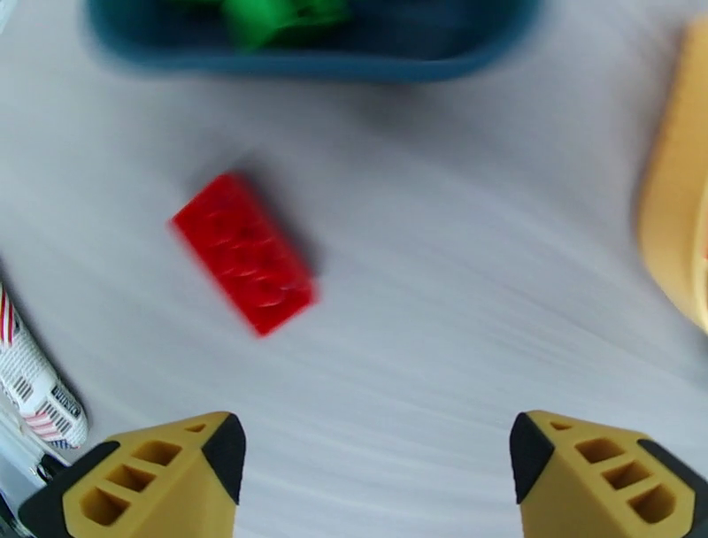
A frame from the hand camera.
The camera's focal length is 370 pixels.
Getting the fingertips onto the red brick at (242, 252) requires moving 5 cm left, 2 cm up and 7 cm forward.
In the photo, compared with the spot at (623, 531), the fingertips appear higher.
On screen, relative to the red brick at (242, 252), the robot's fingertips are lower.
